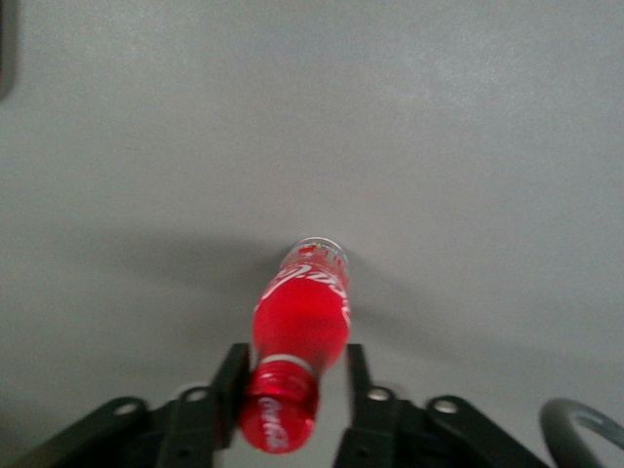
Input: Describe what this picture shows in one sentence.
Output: A red bottle with white lettering and a red cap stands on a plain grey surface between the black fingers of a gripper.
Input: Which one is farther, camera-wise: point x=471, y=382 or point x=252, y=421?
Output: Point x=471, y=382
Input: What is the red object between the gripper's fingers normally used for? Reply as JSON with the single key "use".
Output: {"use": "holding a drink"}
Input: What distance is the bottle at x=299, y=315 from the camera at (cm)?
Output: About 16.1 cm
